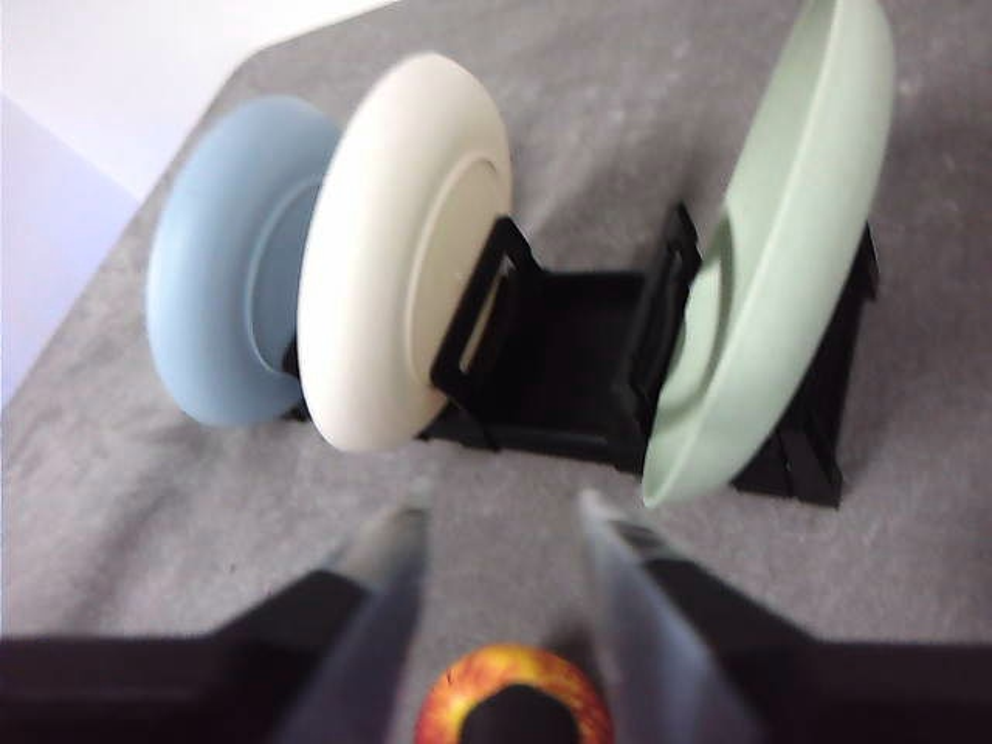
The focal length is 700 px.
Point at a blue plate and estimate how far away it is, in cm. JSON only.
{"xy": [217, 309], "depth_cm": 36.3}
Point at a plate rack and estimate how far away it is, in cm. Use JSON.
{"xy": [572, 365], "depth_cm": 39.5}
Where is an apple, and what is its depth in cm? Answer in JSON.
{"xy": [509, 665], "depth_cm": 26.3}
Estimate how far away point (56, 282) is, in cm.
81.0
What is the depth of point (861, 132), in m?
0.174
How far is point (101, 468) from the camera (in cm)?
59.7
